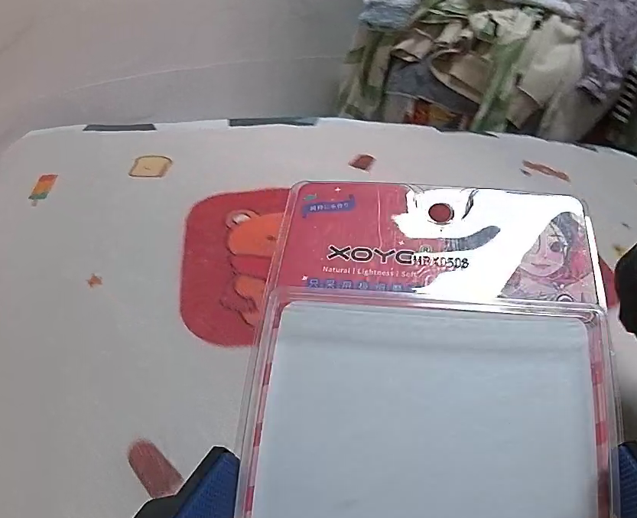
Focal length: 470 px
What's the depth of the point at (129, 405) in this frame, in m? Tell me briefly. About 0.252 m.
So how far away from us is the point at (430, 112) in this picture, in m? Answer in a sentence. The camera is 0.965 m from the point at (430, 112).
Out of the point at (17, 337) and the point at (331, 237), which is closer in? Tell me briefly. Going with the point at (331, 237).
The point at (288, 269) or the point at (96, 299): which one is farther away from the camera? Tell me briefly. the point at (96, 299)
